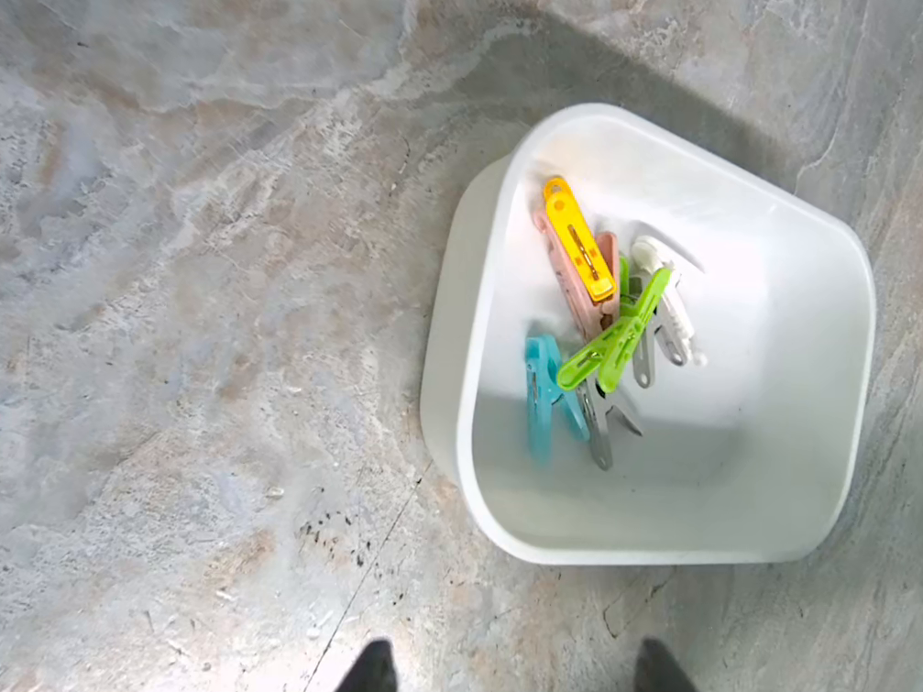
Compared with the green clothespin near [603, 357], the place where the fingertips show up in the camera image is lower.
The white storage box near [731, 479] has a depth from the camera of 0.377 m.
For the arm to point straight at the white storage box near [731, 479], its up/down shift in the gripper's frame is 0.167 m down.
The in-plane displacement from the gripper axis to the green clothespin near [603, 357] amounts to 0.043 m right and 0.065 m down.
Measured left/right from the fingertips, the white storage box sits 0.132 m right.
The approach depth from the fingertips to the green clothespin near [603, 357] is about 0.196 m.
